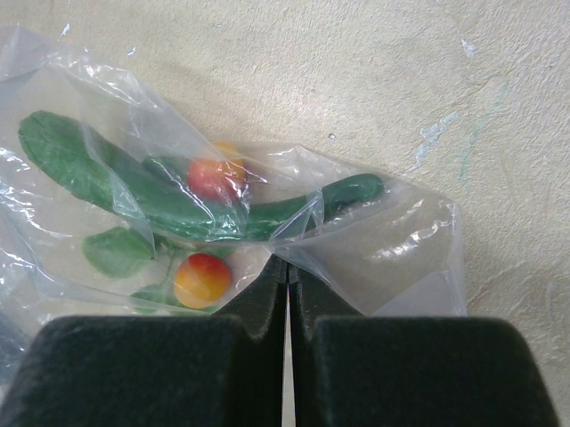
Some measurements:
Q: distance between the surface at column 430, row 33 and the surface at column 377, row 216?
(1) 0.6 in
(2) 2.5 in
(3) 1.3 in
(2)

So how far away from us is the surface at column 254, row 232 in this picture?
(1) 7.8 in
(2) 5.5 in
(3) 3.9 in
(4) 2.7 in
(2)

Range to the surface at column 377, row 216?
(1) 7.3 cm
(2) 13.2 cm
(2)

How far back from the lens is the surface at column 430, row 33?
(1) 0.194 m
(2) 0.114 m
(2)

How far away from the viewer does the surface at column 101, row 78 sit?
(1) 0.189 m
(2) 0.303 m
(1)

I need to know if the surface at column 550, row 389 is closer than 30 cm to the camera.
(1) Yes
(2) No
(1)

